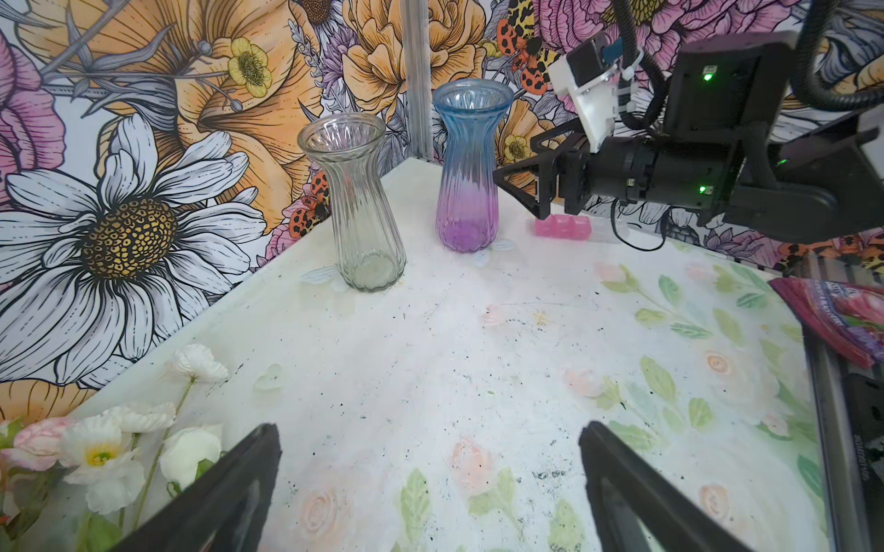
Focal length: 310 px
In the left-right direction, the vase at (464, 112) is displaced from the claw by 0.045 meters right.
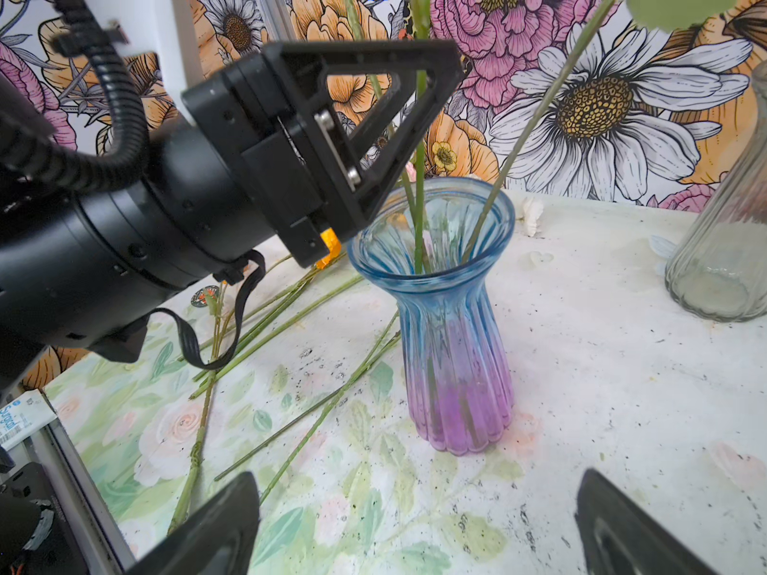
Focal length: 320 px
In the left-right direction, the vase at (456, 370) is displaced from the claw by 0.031 meters right.
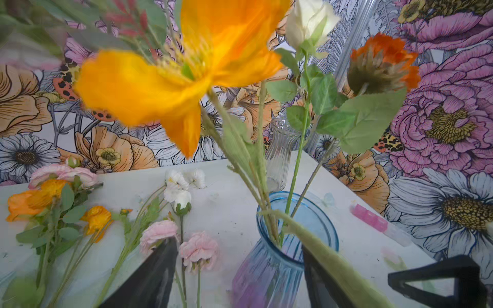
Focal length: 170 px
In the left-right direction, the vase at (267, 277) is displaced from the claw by 0.039 meters right.
